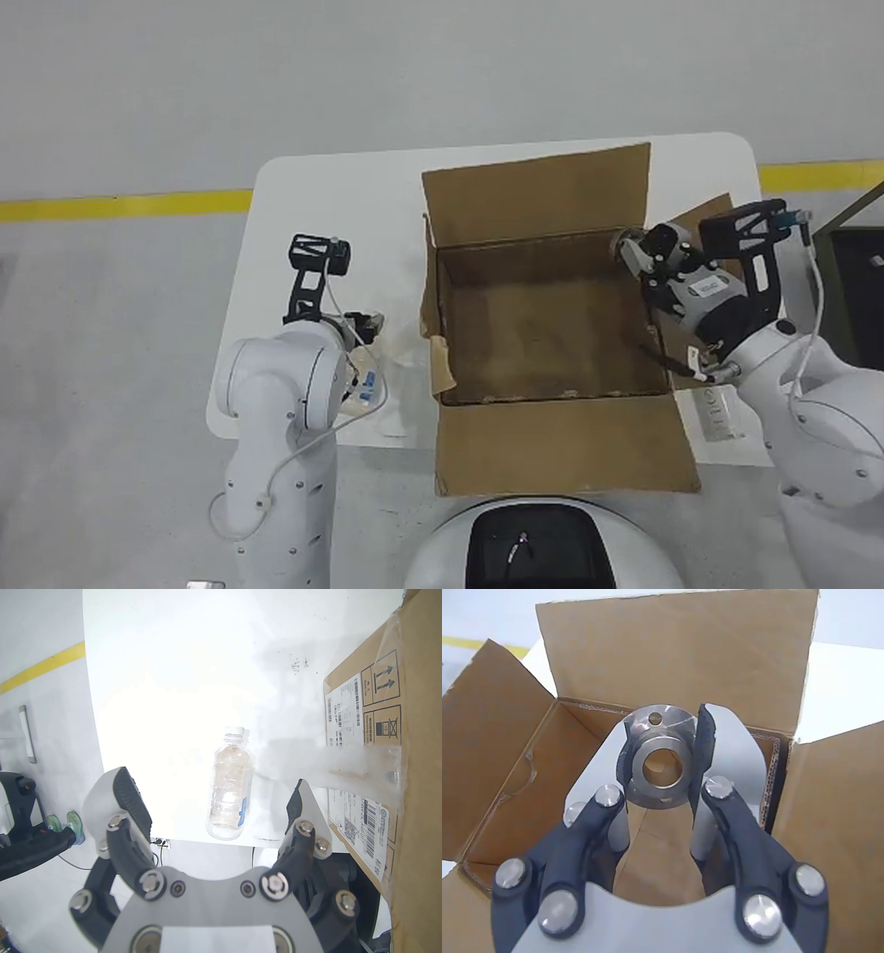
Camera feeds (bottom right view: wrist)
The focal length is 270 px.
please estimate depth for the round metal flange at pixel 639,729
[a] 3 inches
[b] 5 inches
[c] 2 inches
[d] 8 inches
b
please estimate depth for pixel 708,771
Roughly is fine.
4 inches
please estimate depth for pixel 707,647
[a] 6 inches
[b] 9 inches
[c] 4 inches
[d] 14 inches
b
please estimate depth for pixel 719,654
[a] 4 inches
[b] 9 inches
b
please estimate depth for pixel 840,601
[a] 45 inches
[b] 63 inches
a
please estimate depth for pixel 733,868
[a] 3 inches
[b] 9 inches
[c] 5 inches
a
